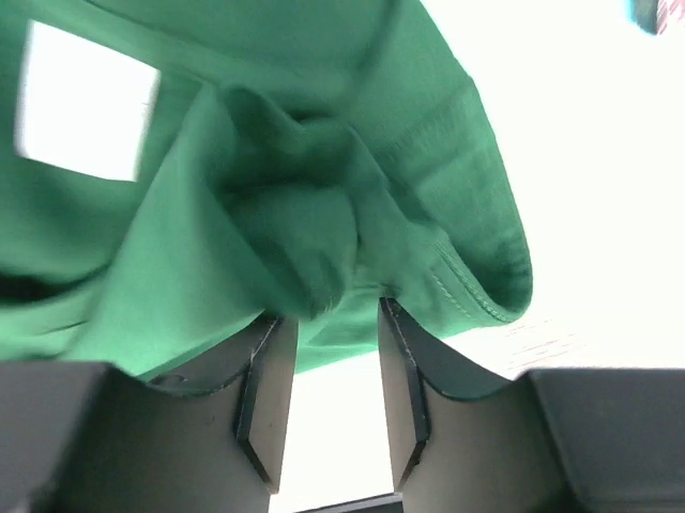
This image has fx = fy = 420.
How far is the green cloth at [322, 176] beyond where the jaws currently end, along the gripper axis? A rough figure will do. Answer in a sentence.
The approach depth from the fingertips to the green cloth at [322, 176] is about 2 cm.
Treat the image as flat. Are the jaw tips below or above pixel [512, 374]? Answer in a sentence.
In the image, the jaw tips are above pixel [512, 374].
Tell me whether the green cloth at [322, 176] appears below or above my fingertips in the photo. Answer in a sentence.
The green cloth at [322, 176] appears above the fingertips in the photo.
